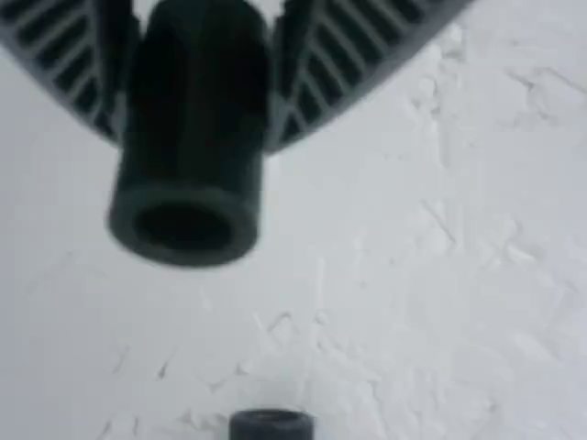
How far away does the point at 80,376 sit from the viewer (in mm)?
199

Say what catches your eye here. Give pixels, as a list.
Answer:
- black sleeve [188, 156]

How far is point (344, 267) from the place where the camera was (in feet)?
0.689

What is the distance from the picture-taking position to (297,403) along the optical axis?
0.682ft
